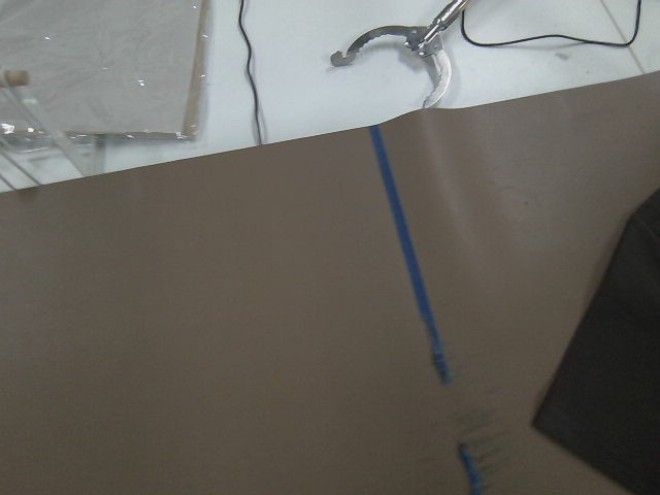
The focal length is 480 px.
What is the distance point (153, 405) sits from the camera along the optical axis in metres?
0.383

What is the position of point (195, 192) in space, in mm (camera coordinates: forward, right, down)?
(454, -128, -55)

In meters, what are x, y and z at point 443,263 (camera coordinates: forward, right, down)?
(0.430, 0.102, 0.012)

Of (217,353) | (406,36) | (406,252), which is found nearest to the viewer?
(217,353)

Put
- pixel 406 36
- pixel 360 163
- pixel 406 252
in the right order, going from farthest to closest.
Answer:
pixel 406 36 > pixel 360 163 > pixel 406 252

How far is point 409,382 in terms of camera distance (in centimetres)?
39.2

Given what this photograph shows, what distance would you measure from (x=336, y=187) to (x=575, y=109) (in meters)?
0.263

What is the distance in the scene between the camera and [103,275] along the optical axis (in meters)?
0.423

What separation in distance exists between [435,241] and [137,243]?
0.887 feet

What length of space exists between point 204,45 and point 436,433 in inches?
21.99

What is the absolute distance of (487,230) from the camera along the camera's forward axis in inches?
17.41

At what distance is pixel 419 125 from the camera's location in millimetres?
482

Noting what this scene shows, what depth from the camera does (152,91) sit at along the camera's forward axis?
1.997 feet

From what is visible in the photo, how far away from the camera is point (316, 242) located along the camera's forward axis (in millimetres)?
436

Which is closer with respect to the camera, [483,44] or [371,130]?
[371,130]

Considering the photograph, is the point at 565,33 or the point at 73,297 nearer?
the point at 73,297

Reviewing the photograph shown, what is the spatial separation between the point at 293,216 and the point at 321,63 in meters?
0.294

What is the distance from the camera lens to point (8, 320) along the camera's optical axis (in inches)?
16.05

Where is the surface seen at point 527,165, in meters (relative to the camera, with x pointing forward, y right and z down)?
(0.468, 0.192, -0.083)

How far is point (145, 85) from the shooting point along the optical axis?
612 millimetres

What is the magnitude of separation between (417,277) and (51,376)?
0.317 meters

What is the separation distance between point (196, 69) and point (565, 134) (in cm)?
45.2

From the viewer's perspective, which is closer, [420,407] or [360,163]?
[420,407]
